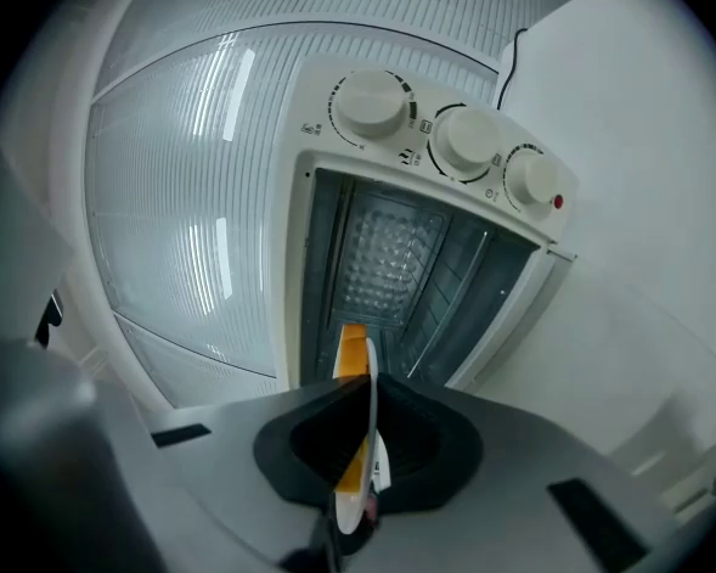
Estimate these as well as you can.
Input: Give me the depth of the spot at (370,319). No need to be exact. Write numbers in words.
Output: forty-seven centimetres
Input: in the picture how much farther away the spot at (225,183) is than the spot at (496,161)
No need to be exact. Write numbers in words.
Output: twenty-five centimetres
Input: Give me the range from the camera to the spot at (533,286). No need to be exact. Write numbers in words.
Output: fifteen centimetres
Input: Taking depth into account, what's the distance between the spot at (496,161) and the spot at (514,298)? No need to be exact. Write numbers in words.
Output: fifteen centimetres
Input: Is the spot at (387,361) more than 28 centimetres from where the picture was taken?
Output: yes
